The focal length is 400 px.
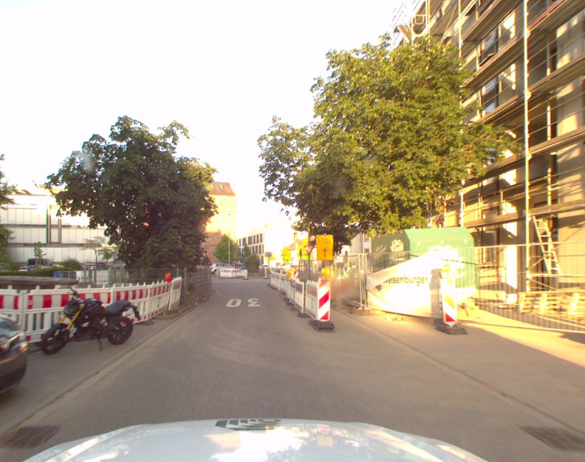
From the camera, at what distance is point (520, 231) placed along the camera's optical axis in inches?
700

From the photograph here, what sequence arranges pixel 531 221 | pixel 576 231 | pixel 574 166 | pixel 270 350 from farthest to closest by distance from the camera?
pixel 531 221
pixel 574 166
pixel 576 231
pixel 270 350

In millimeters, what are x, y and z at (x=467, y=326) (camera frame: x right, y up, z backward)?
(4213, -2362, -10288)

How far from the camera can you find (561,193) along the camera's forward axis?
14.8m

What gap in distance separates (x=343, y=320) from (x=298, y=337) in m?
3.41

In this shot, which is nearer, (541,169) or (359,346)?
(359,346)

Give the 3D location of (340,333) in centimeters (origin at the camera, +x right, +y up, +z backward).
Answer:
(104, -236, -924)

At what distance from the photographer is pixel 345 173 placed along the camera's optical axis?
44.9 ft

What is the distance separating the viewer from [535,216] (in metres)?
14.4

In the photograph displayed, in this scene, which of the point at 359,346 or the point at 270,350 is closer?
the point at 270,350

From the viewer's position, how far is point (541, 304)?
1559 cm

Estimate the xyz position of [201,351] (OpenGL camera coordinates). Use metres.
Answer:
(-1.70, -2.18, -7.03)

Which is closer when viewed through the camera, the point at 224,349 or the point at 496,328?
the point at 224,349

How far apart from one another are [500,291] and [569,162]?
5717 mm

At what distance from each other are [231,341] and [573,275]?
10.6 metres

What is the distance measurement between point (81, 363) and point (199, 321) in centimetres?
539

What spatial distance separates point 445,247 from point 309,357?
7265 millimetres

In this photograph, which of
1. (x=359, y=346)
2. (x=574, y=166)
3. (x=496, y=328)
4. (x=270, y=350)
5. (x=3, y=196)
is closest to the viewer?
(x=270, y=350)

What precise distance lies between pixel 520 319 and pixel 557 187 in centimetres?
539

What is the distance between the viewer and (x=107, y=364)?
605 cm

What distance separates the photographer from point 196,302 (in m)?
16.9

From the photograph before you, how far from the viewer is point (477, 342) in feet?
27.3

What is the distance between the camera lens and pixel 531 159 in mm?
15569
